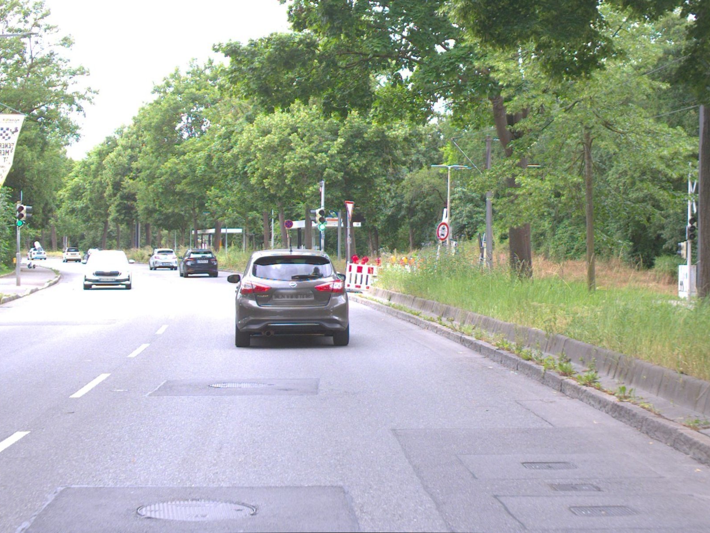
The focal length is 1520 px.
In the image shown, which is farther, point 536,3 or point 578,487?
point 536,3

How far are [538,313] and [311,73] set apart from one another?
15.2m

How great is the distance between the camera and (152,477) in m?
10.3

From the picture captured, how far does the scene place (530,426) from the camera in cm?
1320

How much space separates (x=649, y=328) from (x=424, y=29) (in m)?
16.6

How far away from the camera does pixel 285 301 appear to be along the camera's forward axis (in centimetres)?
2240

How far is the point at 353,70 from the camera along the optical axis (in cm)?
3422

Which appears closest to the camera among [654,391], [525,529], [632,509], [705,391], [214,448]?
[525,529]

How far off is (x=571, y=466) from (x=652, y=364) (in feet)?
13.6

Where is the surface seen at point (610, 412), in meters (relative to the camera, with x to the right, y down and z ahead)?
(2.36, 1.33, 14.04)

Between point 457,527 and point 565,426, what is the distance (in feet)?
16.2

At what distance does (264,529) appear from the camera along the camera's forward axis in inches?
322

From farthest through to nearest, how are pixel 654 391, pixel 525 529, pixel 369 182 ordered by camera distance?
pixel 369 182, pixel 654 391, pixel 525 529

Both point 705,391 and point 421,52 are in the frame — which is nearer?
point 705,391

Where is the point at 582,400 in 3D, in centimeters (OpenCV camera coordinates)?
(230, 134, 1532)

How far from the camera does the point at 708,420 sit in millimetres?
12229

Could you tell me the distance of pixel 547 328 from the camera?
20905 millimetres

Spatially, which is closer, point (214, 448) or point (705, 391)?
point (214, 448)

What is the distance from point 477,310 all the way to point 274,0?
40.7 feet

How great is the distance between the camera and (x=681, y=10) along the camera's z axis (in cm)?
1782

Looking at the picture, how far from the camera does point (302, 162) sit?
61980mm

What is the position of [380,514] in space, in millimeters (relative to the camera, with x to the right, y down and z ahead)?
(147, 1421, 8792)

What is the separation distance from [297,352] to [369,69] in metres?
13.5
